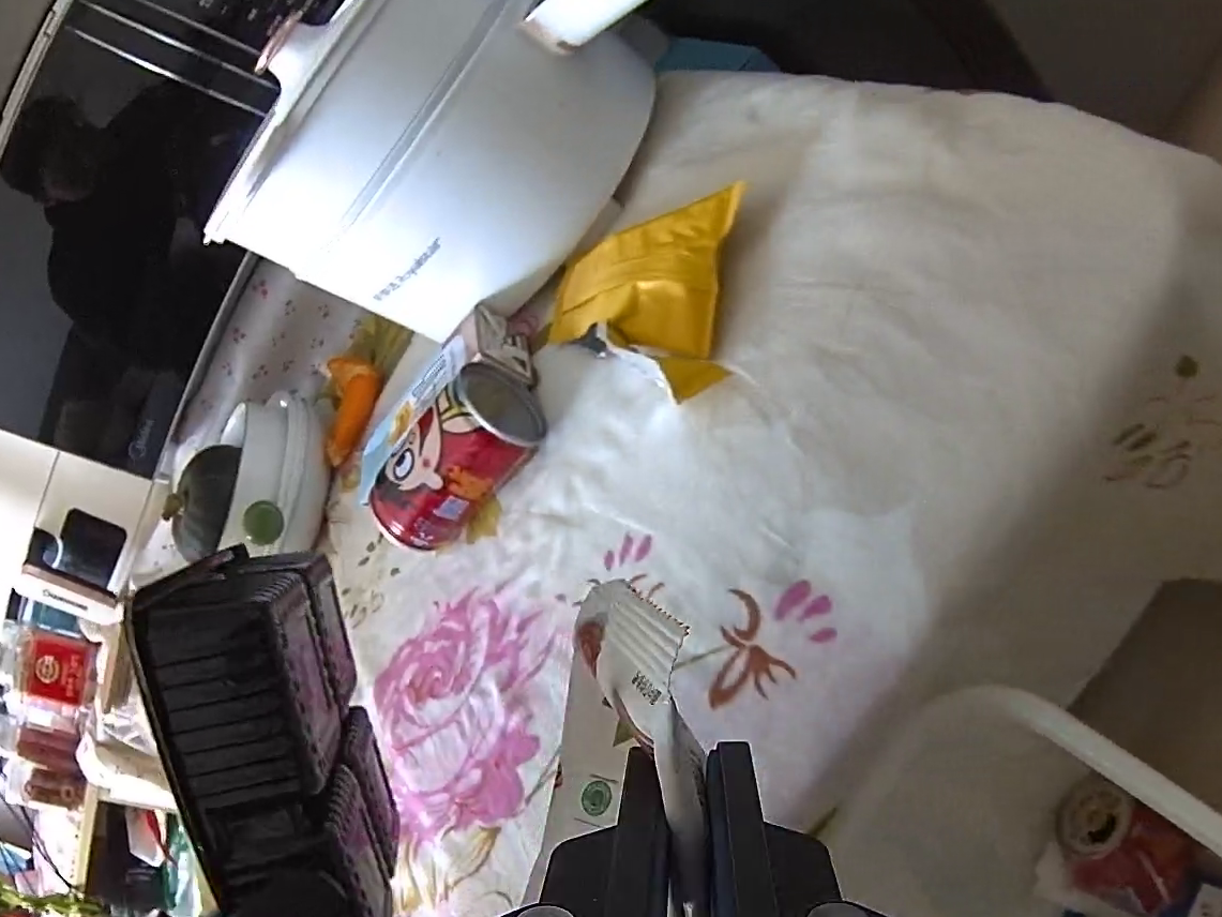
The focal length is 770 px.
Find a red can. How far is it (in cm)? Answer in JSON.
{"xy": [483, 427], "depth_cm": 32.3}
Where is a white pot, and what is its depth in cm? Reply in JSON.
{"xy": [430, 162], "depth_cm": 30.7}
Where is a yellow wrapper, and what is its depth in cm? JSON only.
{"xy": [650, 283], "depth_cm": 29.5}
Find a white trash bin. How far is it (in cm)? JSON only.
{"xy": [900, 848], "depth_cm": 26.7}
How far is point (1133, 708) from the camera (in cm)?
38.2
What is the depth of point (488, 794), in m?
0.30
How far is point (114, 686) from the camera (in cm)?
51.5
